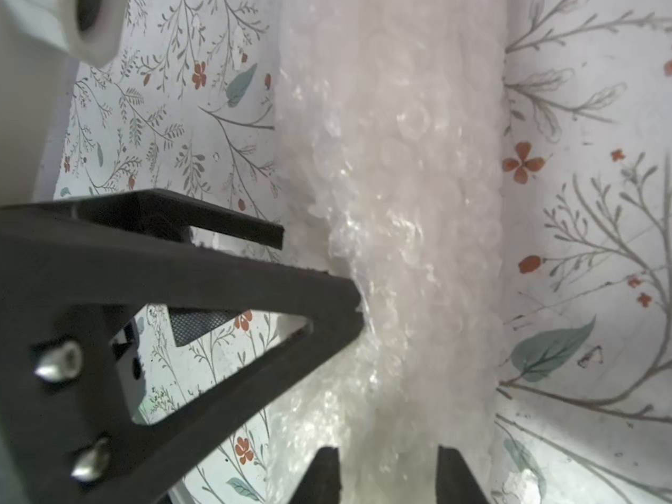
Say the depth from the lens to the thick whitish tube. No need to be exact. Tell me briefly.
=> Around 11 centimetres.
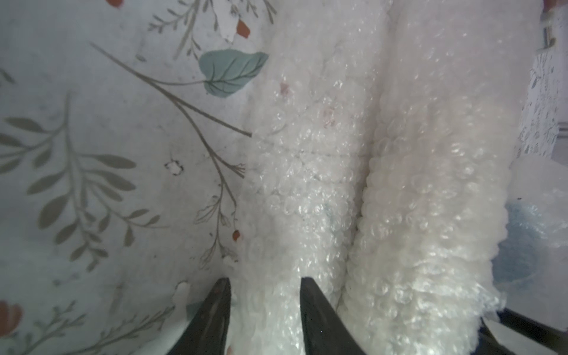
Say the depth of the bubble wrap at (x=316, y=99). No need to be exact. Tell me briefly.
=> Around 11 centimetres.
